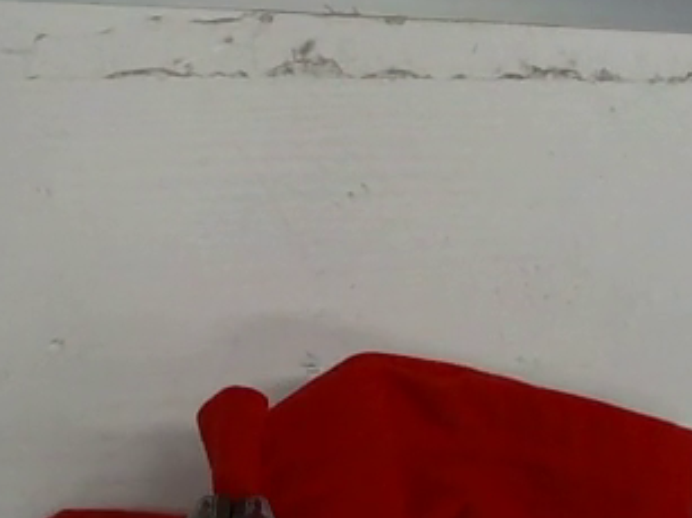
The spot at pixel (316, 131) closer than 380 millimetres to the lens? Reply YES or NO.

YES

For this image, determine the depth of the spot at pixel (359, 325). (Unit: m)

about 0.225 metres

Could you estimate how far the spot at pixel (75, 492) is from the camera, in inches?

about 7.6 inches

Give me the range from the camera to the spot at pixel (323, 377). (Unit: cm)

about 21.3 centimetres

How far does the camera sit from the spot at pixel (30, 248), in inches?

about 8.2 inches

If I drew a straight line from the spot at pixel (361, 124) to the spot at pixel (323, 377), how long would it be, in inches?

about 2.8 inches

